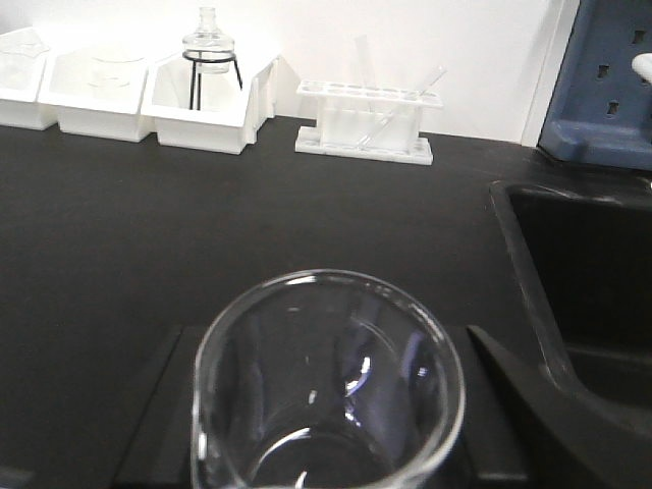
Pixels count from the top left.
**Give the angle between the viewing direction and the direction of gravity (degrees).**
58

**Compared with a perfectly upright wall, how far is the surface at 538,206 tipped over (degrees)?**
7

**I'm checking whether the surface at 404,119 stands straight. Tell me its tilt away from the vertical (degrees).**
6

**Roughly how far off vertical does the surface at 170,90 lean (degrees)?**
9

